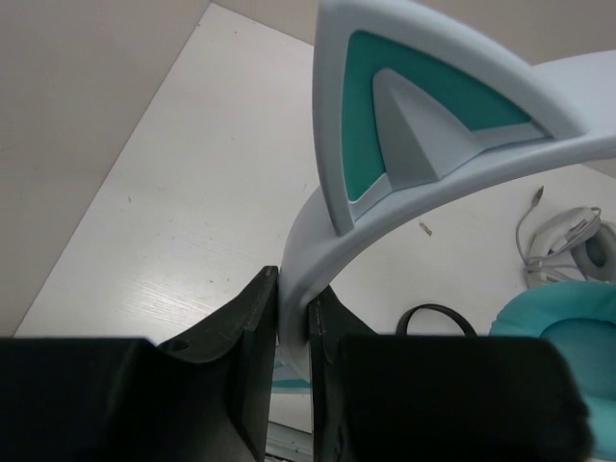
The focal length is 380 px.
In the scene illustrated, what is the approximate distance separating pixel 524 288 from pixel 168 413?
79.5 cm

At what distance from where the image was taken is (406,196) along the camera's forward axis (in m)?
0.092

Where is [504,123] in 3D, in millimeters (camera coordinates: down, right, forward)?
(-24, 43, 81)

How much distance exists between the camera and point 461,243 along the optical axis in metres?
0.708

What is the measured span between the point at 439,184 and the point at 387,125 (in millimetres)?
18

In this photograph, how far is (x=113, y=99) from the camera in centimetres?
52.1

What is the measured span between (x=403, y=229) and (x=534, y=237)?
288mm

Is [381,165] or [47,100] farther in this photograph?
[47,100]

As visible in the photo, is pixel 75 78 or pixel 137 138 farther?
pixel 137 138

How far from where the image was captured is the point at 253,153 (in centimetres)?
66.5

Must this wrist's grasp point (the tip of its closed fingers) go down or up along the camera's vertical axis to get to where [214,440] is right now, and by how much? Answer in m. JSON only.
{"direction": "down", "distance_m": 0.017}

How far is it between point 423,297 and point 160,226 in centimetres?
45.1

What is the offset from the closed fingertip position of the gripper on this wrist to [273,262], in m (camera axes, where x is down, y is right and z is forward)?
(0.028, -0.049, 0.463)

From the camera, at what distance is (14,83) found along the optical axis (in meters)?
0.338

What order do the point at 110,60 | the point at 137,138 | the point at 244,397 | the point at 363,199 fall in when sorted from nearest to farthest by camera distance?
the point at 244,397 < the point at 363,199 < the point at 110,60 < the point at 137,138

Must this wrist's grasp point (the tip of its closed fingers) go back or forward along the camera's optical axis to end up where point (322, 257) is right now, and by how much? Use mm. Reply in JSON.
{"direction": "back", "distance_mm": 42}

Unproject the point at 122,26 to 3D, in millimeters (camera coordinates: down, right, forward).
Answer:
(-265, -236, 475)

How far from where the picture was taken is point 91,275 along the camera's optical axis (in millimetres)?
540

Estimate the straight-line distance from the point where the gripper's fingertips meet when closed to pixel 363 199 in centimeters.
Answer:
6.2

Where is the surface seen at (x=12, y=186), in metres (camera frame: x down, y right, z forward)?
(-0.049, -0.302, 0.382)

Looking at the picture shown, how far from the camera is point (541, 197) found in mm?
793

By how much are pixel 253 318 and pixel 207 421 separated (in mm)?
37

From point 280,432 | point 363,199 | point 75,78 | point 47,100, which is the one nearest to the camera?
point 363,199

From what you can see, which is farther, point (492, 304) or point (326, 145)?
point (492, 304)

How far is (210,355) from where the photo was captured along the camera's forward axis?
65 mm

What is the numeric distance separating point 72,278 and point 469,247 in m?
0.664

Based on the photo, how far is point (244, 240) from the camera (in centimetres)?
61.2
